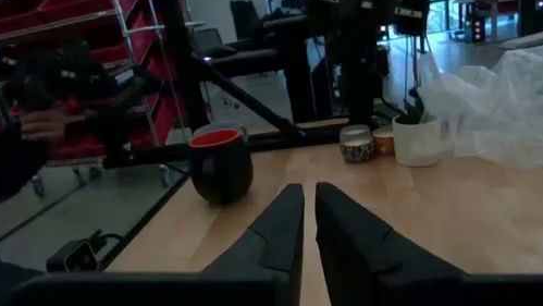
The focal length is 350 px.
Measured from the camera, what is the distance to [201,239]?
0.507m

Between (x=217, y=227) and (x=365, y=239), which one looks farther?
(x=217, y=227)

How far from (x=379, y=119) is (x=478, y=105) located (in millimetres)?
196

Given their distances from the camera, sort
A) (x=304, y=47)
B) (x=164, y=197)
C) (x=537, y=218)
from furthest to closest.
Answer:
(x=304, y=47)
(x=164, y=197)
(x=537, y=218)

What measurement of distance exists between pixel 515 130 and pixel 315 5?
383mm

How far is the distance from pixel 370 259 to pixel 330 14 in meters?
0.563

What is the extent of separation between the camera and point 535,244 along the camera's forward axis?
36.1 centimetres

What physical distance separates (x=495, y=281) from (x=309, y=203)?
6.6 cm

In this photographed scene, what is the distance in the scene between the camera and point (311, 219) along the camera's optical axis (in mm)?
102

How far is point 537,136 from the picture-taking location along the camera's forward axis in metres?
0.552

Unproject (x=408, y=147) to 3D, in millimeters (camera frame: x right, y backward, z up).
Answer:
(228, -583, 9)

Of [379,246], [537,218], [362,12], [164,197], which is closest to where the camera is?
[379,246]

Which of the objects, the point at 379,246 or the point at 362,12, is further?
the point at 362,12

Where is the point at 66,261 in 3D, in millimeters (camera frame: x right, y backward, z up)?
(-241, -421, -128)

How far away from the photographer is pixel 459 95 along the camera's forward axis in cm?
57.7

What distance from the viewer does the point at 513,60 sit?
0.557 meters

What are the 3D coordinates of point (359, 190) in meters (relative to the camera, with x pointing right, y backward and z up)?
(0.136, -0.547, -0.057)

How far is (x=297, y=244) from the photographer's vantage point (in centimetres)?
7.3

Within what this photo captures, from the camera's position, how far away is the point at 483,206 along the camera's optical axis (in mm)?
442

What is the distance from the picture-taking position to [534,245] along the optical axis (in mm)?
360

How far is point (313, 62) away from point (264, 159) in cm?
47.4

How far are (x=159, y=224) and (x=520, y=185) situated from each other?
528 millimetres
